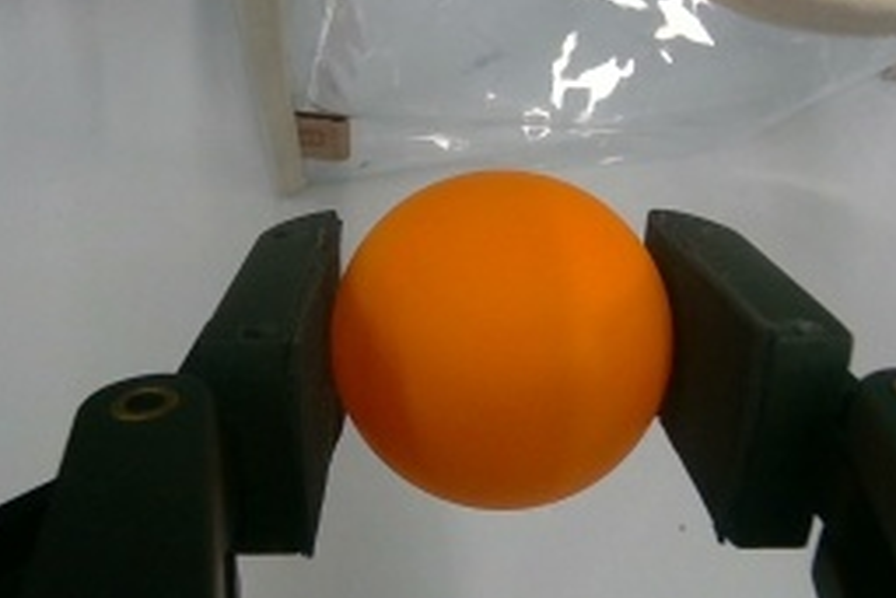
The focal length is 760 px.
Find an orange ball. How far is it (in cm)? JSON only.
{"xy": [498, 312], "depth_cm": 8.7}
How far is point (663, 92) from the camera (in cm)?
29.2
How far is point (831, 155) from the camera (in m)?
0.286
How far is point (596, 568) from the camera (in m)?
0.273
